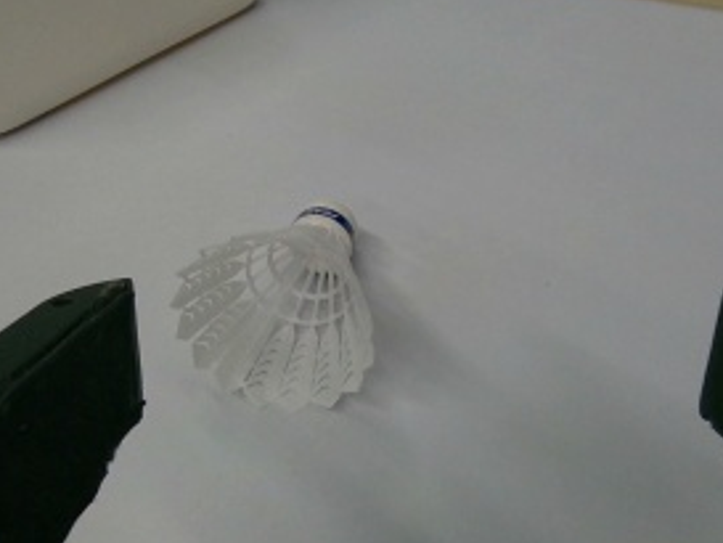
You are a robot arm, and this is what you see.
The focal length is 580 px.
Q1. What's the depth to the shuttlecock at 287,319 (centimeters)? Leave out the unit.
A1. 20.8

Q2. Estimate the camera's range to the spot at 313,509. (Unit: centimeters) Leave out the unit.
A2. 16.3

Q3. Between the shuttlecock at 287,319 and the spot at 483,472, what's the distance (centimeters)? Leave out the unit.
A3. 8.5

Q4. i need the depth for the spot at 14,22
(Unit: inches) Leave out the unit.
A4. 12.3

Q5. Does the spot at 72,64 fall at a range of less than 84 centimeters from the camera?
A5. yes

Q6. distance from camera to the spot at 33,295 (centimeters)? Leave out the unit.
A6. 24.2

